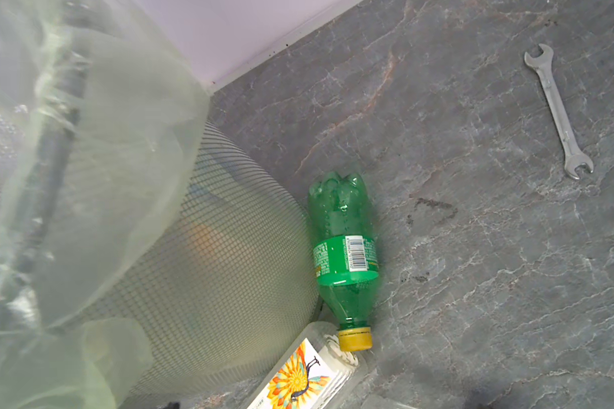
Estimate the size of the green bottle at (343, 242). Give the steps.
Real size ≈ 16.1 cm
Edge pixels: (334, 172), (357, 350)
Size in the image = √((357 - 334)² + (350 - 172)²) = 179 px
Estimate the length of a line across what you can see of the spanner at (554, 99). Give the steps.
Real size ≈ 11.4 cm
Edge pixels: (539, 56), (579, 166)
Size in the image = √((579 - 539)² + (166 - 56)²) = 117 px
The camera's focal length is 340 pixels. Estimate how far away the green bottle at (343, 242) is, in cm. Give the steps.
Distance from the camera = focal length · real size / size in the image = 340 · 16.1 / 179 = 30.6 cm
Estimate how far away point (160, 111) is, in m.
0.15
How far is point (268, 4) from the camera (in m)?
0.44
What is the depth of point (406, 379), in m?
0.32
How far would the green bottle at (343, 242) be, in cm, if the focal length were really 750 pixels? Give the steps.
Distance from the camera = focal length · real size / size in the image = 750 · 16.1 / 179 = 67.5 cm
